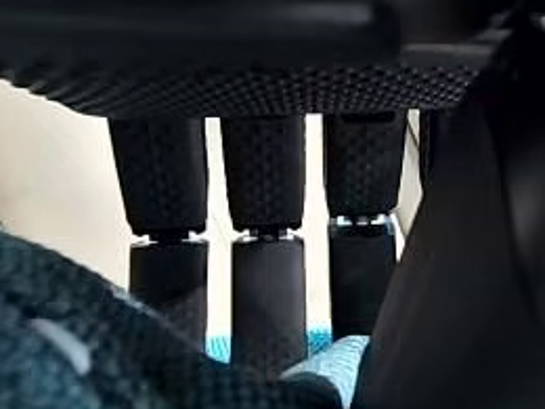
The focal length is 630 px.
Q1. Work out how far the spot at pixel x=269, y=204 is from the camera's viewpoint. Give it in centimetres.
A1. About 13.6 centimetres.

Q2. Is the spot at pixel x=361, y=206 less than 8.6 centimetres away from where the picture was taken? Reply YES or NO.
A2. NO

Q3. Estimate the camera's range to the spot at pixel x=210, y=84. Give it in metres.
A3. Approximately 0.087 metres.

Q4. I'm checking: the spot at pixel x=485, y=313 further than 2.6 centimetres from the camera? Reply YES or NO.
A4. YES

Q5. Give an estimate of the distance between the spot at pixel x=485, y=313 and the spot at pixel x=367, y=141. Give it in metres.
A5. Roughly 0.082 metres in a straight line.

